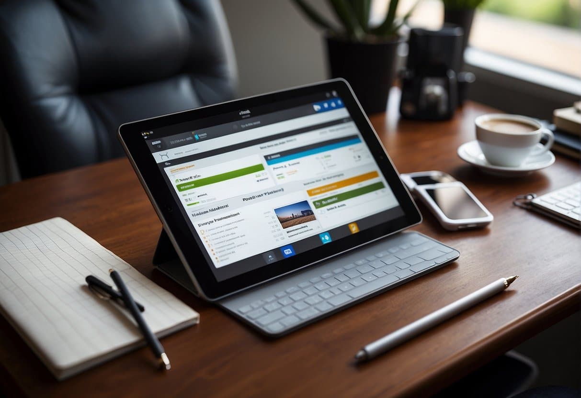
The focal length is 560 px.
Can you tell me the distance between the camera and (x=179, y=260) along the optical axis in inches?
31.1

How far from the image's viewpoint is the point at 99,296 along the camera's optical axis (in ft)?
2.25

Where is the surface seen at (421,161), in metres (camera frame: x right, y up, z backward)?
(0.28, 0.08, -1.18)

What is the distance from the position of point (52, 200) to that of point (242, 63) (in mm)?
1288

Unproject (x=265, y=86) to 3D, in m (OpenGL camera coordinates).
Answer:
(-0.10, 0.46, -2.26)

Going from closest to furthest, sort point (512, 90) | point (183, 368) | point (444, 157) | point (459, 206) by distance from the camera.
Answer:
point (183, 368) < point (459, 206) < point (444, 157) < point (512, 90)

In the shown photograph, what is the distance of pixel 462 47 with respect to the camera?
1566 mm

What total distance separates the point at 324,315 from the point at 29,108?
2.99 feet

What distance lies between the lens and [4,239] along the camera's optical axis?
837 millimetres

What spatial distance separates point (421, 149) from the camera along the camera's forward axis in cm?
125

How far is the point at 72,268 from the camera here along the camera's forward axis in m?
0.75

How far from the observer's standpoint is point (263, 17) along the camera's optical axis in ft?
6.96

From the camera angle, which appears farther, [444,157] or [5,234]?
[444,157]

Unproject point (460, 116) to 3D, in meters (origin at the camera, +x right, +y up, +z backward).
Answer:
(0.45, 0.22, -1.46)

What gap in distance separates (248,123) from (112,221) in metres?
0.30

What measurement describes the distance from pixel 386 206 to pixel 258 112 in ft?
0.81

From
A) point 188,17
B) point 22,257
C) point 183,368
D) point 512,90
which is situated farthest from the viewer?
point 512,90

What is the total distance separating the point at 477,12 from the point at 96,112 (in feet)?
3.58

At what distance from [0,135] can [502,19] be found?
2.01 meters

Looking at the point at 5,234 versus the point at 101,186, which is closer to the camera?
the point at 5,234

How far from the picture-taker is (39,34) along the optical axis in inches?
48.9

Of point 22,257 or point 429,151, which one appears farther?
point 429,151

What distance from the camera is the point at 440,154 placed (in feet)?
4.02
